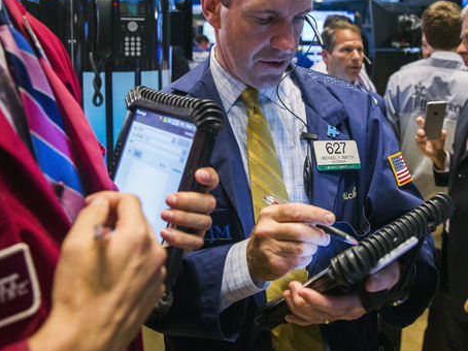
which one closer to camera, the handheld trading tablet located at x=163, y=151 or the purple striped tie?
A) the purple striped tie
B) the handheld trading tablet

A) the purple striped tie

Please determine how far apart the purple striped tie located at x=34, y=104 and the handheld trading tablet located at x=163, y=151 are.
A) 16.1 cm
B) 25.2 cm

A) 16.1 cm

